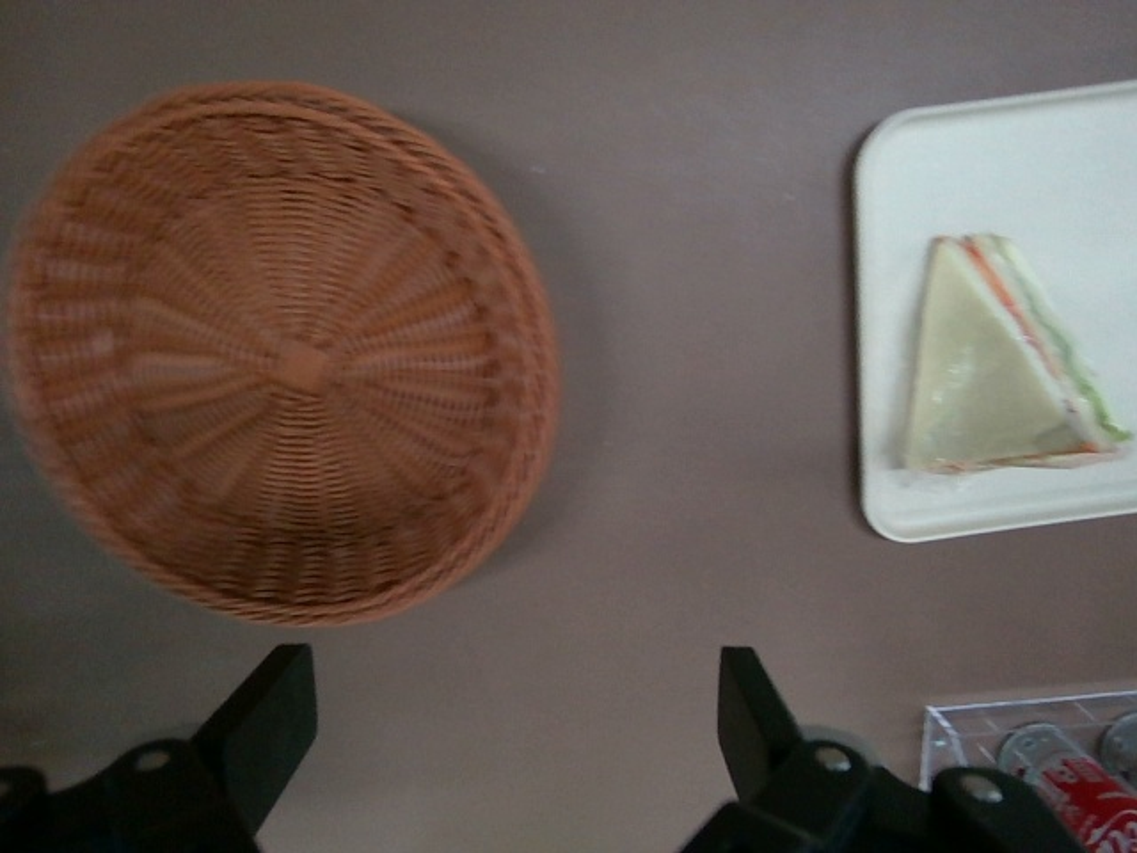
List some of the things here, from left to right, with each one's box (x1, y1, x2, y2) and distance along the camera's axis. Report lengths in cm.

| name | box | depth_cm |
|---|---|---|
| brown wicker basket | [9, 84, 558, 626] | 40.1 |
| white tray | [856, 82, 1137, 542] | 40.5 |
| triangular sandwich | [904, 235, 1130, 473] | 38.3 |
| red soda can | [998, 723, 1137, 853] | 43.8 |

